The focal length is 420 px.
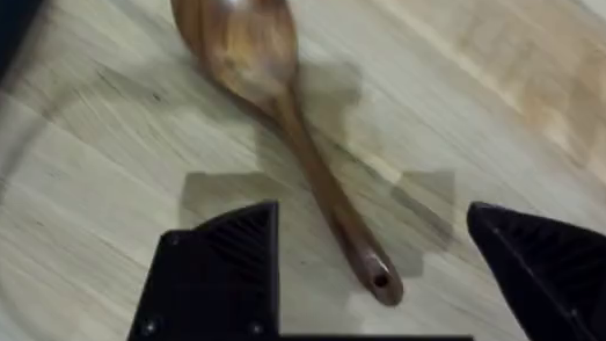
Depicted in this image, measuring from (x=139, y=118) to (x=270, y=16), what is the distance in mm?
103

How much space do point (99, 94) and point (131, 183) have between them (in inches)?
2.32

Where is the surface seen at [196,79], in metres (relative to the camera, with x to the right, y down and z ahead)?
(-0.069, -0.058, 0.271)

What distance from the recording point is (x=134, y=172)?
26.4 cm

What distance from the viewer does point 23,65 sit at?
0.25 meters

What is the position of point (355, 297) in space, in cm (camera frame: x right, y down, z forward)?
(3.6, 8.8, 29.3)

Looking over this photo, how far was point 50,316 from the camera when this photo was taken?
10.05 inches

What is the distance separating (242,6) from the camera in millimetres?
254

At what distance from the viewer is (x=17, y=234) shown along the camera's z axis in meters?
0.25

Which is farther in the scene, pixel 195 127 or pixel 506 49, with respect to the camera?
pixel 506 49

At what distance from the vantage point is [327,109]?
0.942 ft

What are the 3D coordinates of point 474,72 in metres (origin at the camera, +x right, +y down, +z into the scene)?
(0.120, -0.068, 0.307)

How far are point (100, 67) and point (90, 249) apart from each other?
0.12m

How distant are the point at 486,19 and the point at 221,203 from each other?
224 millimetres

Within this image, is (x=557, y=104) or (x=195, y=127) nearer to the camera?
(x=195, y=127)

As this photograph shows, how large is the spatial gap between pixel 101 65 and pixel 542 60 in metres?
0.30

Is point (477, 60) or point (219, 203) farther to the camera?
point (477, 60)

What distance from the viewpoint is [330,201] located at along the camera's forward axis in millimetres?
277

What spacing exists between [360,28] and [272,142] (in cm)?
9.7

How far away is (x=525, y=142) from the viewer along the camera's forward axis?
31.5cm

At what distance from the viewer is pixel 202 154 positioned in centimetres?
27.2
